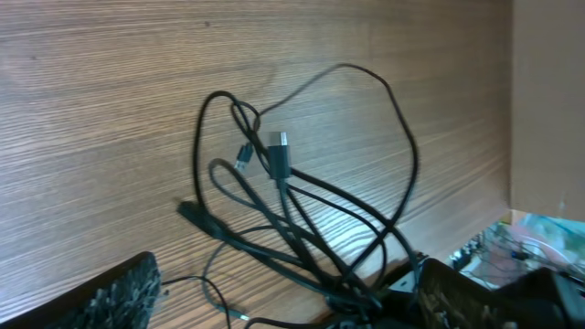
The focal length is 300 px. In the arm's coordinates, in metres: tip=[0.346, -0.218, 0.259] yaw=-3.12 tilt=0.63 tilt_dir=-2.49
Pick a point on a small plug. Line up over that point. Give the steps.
Small plug: at (247, 150)
Spot straight below the gripper: (166, 173)
Error right in the picture ~ 0.097 m
Error up in the picture ~ 0.025 m
Picture right, in the arm's axes = (cos(yaw), sin(yaw)) = (cos(-3.12), sin(-3.12)) = (-1.000, -0.022)
Picture up, in the arm's axes = (-sin(yaw), cos(yaw)) = (0.022, -1.000)
Move = error right * picture right + error up * picture up = 0.097 * (-1.000, -0.022) + 0.025 * (0.022, -1.000) = (-0.096, -0.027) m
New position = tip + move = (0.346, -0.218) + (-0.096, -0.027) = (0.250, -0.245) m
Distance to move = sqrt((-0.096)**2 + (-0.027)**2) = 0.100 m
Lined up before moving (within 0.02 m)? 0.100 >= 0.02, so no
